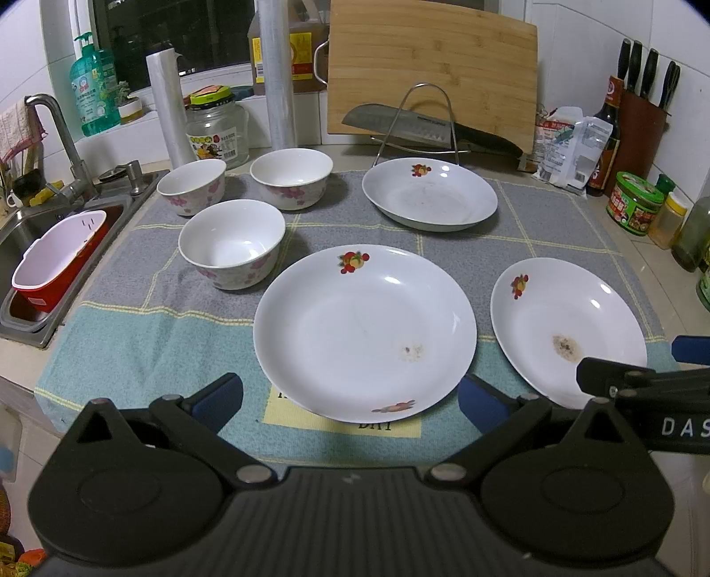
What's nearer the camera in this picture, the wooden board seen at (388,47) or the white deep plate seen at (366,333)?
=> The white deep plate.
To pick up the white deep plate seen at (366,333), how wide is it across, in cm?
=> Approx. 18 centimetres.
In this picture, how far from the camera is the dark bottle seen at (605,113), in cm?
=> Approx. 39 centimetres.
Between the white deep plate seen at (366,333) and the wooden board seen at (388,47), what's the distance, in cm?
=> Approx. 45 centimetres.
